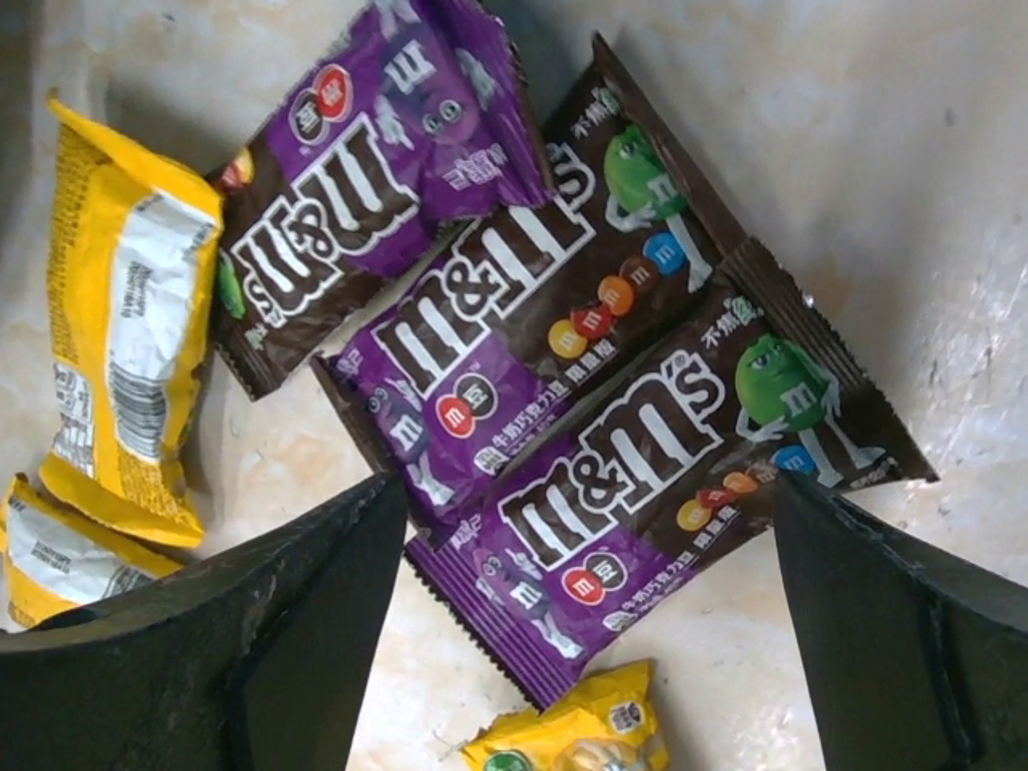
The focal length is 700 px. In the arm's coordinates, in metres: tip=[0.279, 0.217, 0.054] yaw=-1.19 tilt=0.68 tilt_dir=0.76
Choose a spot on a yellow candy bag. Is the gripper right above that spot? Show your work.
Yellow candy bag: pixel (137, 208)
Going straight down, the gripper lands at: (610, 461)
Gap right in the picture ≈ -0.127 m
Gap up in the picture ≈ 0.057 m
Picture right, in the arm's axes = (cos(yaw), sin(yaw)) = (cos(-1.19), sin(-1.19)) = (0.372, -0.928)
Picture up, in the arm's axes = (-sin(yaw), cos(yaw)) = (0.928, 0.372)
Move = gap right × picture right + gap up × picture up = -0.127 × (0.372, -0.928) + 0.057 × (0.928, 0.372) = (0.006, 0.139) m
New position = tip + move = (0.279, 0.217) + (0.006, 0.139) = (0.285, 0.356) m
Length of the move = √(0.006² + 0.139²) = 0.139 m
Lined up (within 0.02 m)? 0.139 ≥ 0.02, so no
